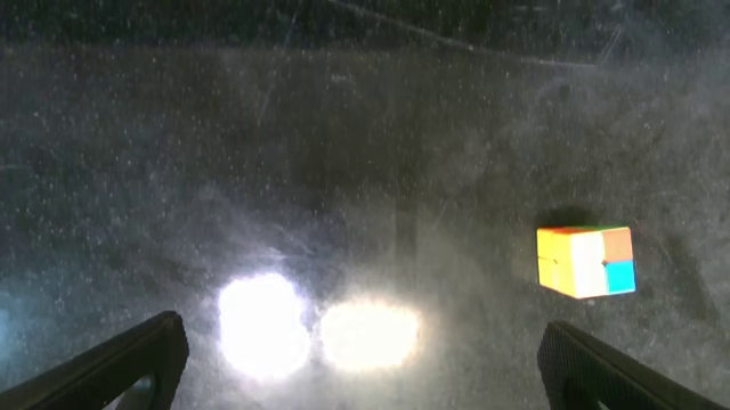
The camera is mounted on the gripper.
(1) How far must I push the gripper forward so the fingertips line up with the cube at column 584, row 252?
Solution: Estimated 168 mm.
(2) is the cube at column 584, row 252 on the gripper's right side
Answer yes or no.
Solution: Yes
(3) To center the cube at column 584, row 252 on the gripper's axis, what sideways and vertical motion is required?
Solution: It's 168 mm to the right and 93 mm down.
